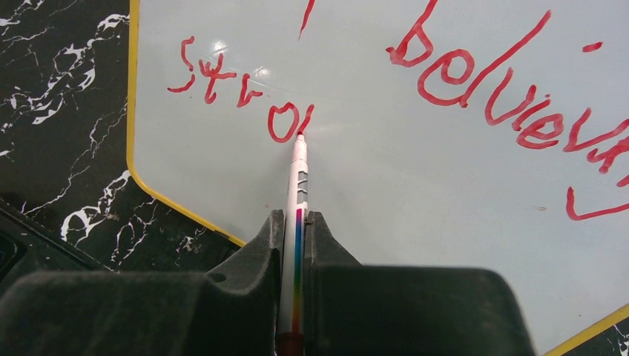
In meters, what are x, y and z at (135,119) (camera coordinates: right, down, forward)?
(-0.135, -0.046, 0.240)

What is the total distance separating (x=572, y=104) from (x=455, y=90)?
0.167 feet

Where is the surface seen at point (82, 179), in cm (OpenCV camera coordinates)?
(-21.5, -0.1, 29.4)

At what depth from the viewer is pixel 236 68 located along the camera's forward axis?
193 millimetres

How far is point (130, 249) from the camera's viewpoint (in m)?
0.279

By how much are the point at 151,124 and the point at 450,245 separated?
22.5cm

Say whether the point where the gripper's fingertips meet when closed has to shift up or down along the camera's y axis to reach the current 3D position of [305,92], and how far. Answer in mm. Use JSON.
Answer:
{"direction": "up", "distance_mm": 69}

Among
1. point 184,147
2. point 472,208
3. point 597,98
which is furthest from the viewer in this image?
point 184,147

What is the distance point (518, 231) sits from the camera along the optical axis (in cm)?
18.3

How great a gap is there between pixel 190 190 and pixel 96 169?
0.375 ft

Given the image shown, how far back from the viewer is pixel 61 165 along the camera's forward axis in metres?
0.296

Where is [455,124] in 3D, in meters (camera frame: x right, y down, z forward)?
(0.073, -0.029, 0.167)

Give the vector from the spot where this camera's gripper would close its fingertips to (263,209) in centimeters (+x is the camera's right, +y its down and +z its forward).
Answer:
(-3.0, 0.3, 9.1)

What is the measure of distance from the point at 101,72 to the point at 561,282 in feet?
1.411

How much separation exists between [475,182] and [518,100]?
0.048 m

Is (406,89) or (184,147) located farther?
(184,147)

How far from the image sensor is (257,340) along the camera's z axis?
60 millimetres

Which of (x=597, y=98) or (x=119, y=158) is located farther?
(x=119, y=158)

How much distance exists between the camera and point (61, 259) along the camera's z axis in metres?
0.272

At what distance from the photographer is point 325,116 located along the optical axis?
18.9 centimetres

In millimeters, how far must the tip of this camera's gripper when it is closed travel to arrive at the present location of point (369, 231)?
83

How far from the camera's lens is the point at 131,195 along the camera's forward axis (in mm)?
294

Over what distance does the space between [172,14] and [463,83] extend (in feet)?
0.557

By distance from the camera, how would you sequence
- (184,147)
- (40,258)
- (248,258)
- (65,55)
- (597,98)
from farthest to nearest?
(65,55) → (40,258) → (184,147) → (597,98) → (248,258)

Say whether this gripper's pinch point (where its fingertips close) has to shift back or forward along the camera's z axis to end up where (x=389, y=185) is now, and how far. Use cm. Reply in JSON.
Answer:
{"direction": "forward", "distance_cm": 4.7}

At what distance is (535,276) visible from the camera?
192mm

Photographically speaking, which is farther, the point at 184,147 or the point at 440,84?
the point at 184,147
